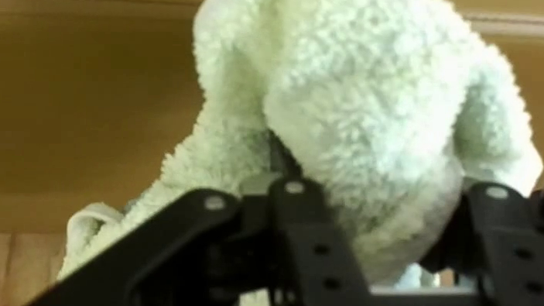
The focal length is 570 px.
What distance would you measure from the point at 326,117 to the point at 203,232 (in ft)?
0.13

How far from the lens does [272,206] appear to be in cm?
12.1

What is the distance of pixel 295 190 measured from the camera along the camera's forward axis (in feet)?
0.42

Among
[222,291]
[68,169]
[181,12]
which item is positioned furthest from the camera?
[68,169]

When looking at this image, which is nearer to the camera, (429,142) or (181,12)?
(429,142)

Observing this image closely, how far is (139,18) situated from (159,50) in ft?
0.07

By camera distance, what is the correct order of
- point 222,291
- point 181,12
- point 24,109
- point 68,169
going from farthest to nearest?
point 68,169, point 24,109, point 181,12, point 222,291

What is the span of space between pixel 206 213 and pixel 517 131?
8.0 cm

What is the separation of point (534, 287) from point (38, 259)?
72.6 cm

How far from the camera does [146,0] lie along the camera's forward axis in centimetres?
20.1

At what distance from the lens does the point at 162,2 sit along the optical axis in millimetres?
202

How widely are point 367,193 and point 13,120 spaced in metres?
0.22

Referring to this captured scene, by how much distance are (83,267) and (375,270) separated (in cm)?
6.9

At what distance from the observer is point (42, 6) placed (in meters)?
0.20

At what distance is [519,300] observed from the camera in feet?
0.30

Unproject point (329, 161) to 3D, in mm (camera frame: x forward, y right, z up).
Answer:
(130, 13, -2)

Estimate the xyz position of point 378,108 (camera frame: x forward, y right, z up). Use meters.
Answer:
(0.128, 0.023, 0.010)

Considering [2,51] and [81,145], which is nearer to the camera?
[2,51]

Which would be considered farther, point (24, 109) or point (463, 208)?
point (24, 109)

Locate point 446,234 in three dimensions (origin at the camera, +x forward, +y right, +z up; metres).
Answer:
(0.140, 0.041, -0.019)

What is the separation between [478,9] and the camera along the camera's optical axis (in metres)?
0.23

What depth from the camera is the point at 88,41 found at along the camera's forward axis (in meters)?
0.21

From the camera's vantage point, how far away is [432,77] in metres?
0.13
